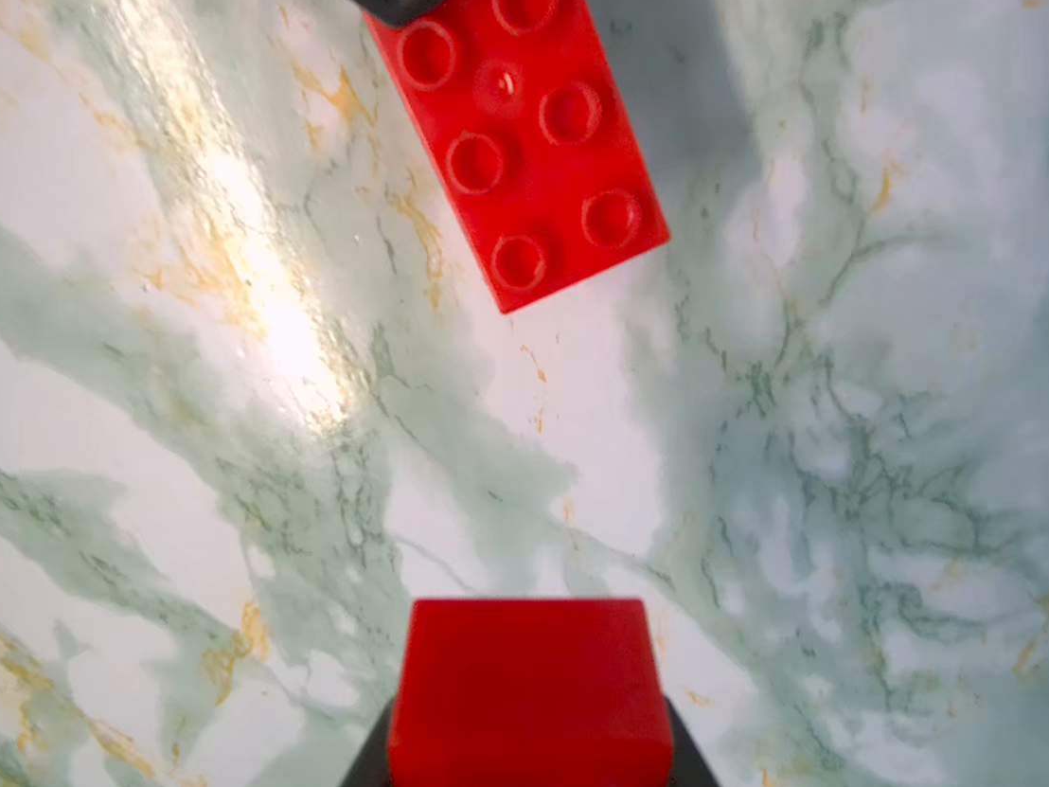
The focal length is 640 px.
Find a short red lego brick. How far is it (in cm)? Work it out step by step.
Position in the image: (501, 68)
Edges: (401, 92), (592, 22)
Span in pixels = sqrt((592 - 401)^2 + (92 - 22)^2) = 203 px
Real span ≈ 2.9 cm
Distance from the camera = focal length * real span / span in pixels = 640 * 2.9 / 203 = 9.1 cm
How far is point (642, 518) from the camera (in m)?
0.167
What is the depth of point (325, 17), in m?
0.131
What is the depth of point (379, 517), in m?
0.172
